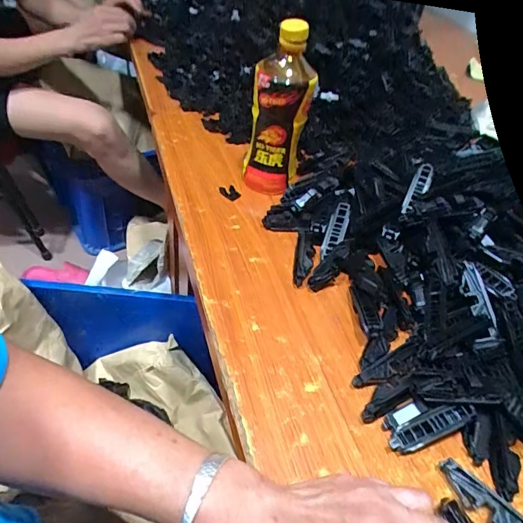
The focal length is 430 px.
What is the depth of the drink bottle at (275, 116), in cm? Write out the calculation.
Endpoints: (293, 17), (272, 194)
True size ≈ 21.2 cm
Apparent size = sqrt((293 - 272)^2 + (194 - 17)^2) = 178 px
Depth = focal length * true size / apparent size = 430 * 21.2 / 178 = 51.2 cm
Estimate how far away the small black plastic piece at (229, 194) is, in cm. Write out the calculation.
Endpoints: (221, 186), (234, 201)
True size ≈ 2.5 cm
Apparent size = sqrt((234 - 221)^2 + (201 - 186)^2) = 20 px
Depth = focal length * true size / apparent size = 430 * 2.5 / 20 = 53.8 cm
